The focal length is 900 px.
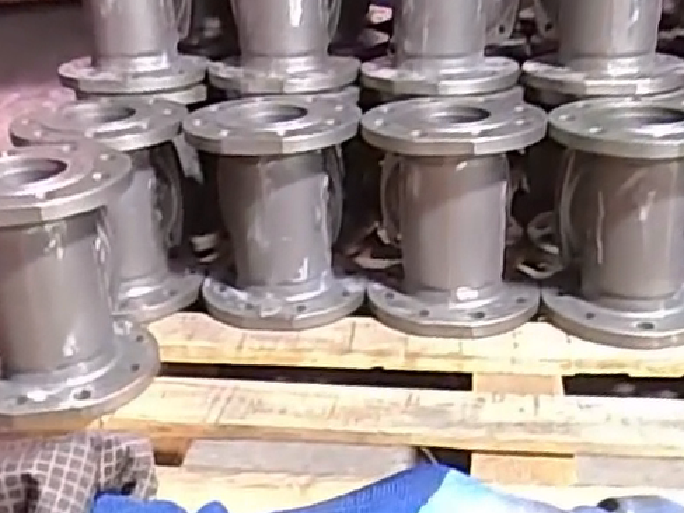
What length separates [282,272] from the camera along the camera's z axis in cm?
100.1

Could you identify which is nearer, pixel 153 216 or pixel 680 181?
pixel 680 181

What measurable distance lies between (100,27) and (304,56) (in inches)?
9.99

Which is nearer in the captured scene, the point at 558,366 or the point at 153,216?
the point at 558,366

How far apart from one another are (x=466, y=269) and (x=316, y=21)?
0.348 meters

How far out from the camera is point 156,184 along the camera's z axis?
3.315ft

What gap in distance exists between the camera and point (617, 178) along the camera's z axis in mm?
891

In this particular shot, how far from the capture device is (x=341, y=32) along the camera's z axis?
4.258 feet

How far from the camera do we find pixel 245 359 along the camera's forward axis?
962mm

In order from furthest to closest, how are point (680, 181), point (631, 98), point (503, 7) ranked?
point (503, 7)
point (631, 98)
point (680, 181)

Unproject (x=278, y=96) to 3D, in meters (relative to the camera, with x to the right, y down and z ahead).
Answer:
(-0.073, -0.185, 1.039)

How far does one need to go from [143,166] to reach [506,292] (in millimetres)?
415

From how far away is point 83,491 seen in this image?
0.219m

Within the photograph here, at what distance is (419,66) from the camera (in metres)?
1.048

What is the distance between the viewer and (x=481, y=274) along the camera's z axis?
966 millimetres

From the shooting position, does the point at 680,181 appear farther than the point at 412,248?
No

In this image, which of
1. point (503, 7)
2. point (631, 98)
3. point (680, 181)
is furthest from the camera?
point (503, 7)

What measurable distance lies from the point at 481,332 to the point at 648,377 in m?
0.170

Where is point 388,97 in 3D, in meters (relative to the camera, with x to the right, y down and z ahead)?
(0.054, -0.182, 1.031)

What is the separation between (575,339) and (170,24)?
613 mm

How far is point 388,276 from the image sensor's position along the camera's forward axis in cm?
105.9

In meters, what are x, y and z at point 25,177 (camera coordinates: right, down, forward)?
(-0.294, -0.074, 0.836)

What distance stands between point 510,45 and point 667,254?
36.7 cm
